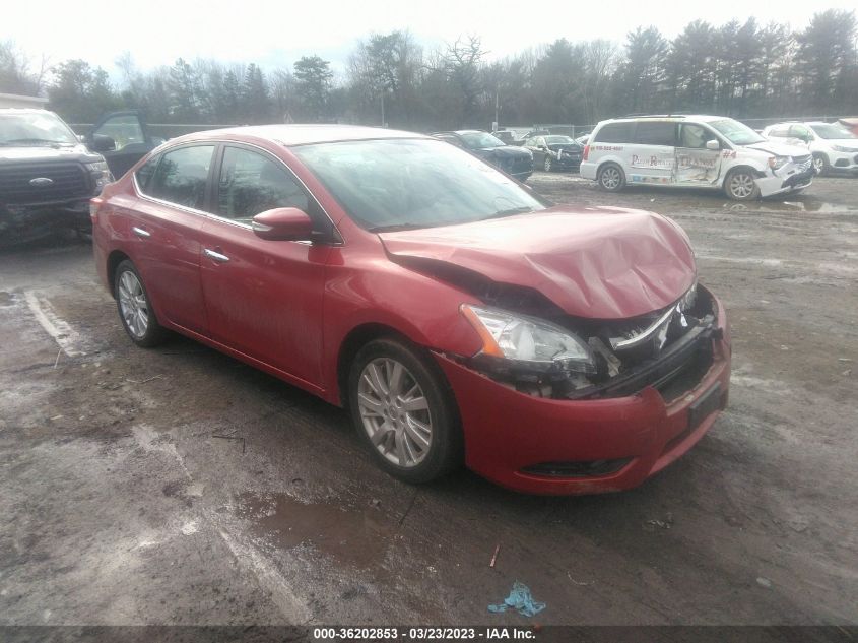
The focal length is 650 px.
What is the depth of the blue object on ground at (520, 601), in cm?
239.8
